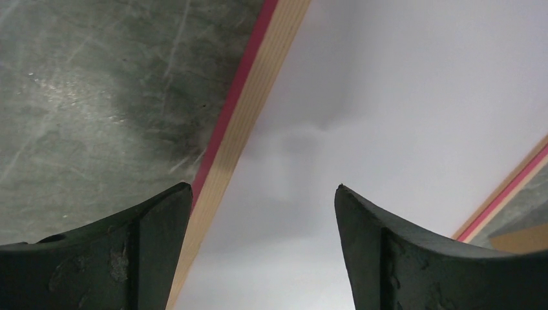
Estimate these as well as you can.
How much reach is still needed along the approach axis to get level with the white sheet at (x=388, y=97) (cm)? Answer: 7.6 cm
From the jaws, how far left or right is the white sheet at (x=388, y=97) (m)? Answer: right by 0.086 m
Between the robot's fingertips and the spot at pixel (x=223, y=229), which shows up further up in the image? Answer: the robot's fingertips
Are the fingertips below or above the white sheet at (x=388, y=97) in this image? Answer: below
